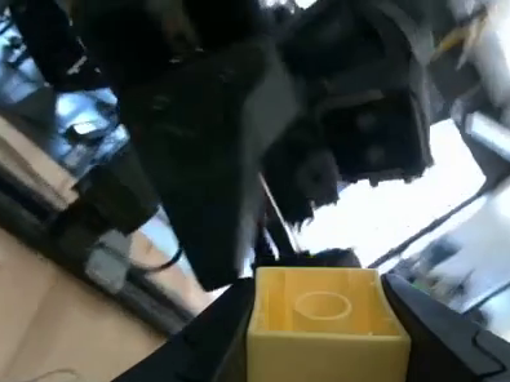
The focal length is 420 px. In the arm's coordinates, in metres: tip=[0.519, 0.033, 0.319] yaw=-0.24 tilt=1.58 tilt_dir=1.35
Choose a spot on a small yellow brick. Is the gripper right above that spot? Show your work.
Small yellow brick: at (324, 342)
Where the gripper would land: (323, 303)
Gap right in the picture ~ -0.006 m
Gap up in the picture ~ -0.026 m
Picture right, in the arm's axes = (cos(yaw), sin(yaw)) = (cos(-0.24), sin(-0.24)) = (0.971, -0.238)
Picture up, in the arm's axes = (-sin(yaw), cos(yaw)) = (0.238, 0.971)
Move = gap right * picture right + gap up * picture up = -0.006 * (0.971, -0.238) + (-0.026) * (0.238, 0.971) = (-0.012, -0.024) m
Goal = tip + move = (0.519, 0.033) + (-0.012, -0.024) = (0.507, 0.009) m
Length of the move = sqrt((-0.012)**2 + (-0.024)**2) = 0.027 m
Lined up (within 0.02 m)? 0.027 >= 0.02, so no
